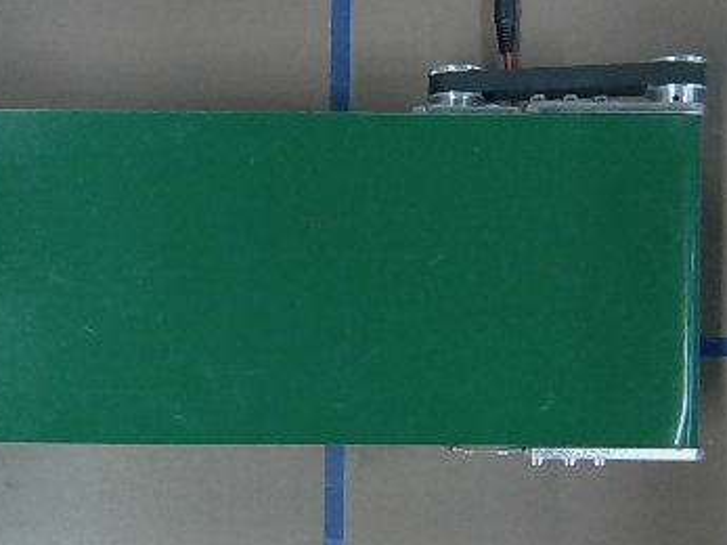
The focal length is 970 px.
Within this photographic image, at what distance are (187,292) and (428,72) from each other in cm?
17.5

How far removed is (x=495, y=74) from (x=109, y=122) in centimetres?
17.7

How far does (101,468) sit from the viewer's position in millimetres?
482

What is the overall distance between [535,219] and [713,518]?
0.196 metres

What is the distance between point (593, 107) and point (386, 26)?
0.117 meters

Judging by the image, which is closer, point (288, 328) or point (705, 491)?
point (288, 328)

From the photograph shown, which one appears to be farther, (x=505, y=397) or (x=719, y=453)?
(x=719, y=453)

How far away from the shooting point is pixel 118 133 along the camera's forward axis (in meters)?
0.422

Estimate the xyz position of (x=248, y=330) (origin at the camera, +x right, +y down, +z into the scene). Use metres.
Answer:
(-0.051, 0.026, 0.426)

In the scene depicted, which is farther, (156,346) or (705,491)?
(705,491)

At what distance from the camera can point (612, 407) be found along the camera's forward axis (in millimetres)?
440

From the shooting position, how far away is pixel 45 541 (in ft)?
1.570

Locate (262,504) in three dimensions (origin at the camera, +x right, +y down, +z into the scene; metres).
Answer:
(-0.051, 0.118, 0.490)

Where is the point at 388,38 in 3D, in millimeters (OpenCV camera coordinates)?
(12, -119, 500)

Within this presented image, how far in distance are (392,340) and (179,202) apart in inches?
4.44

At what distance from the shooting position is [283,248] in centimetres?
42.9

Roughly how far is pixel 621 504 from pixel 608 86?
212 millimetres

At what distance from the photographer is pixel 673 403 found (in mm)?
443

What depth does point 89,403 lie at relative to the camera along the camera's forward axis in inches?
16.49

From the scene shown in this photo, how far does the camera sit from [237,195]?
0.427 meters

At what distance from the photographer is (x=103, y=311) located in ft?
1.381
